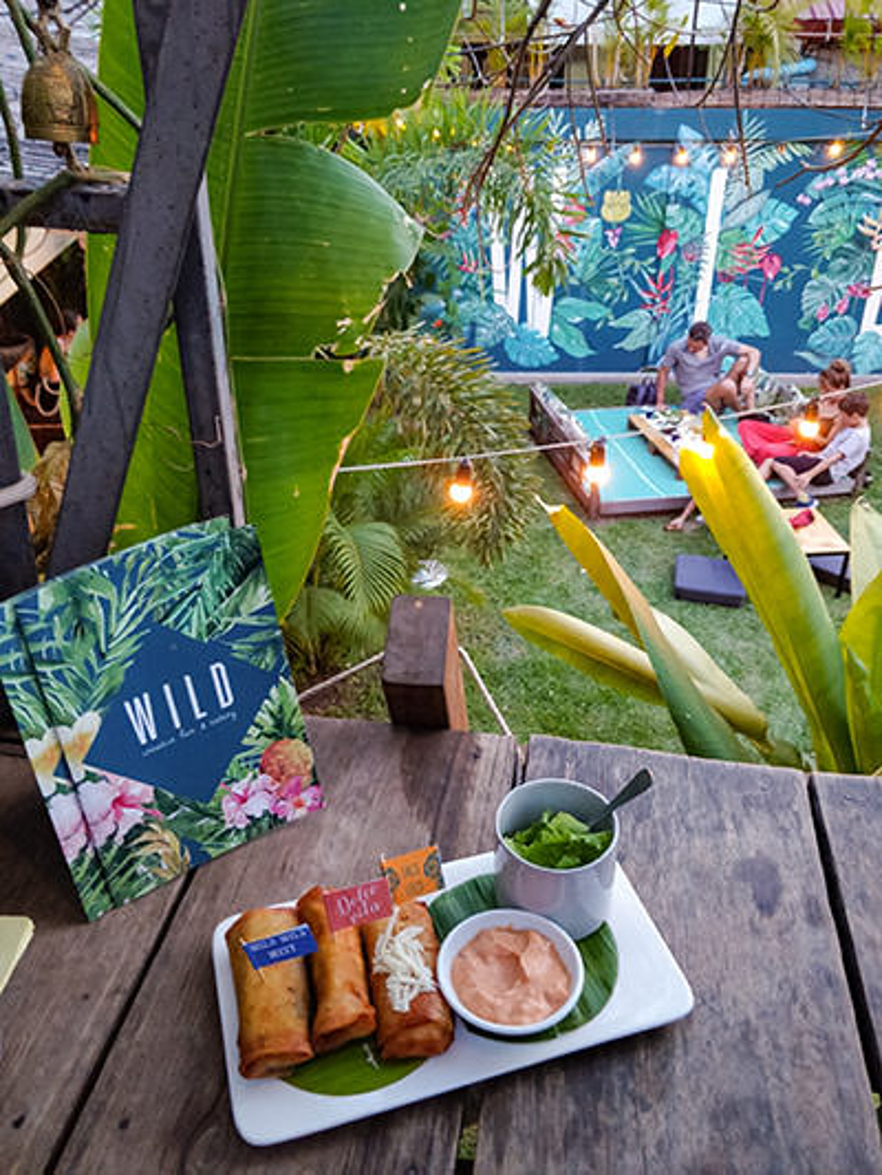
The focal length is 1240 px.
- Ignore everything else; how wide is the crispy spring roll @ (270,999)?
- ~4.1 cm.
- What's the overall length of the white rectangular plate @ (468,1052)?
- ~26.3 cm.
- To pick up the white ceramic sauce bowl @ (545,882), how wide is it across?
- ~7.7 cm.
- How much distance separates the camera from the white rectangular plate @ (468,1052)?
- ~70.1 cm.
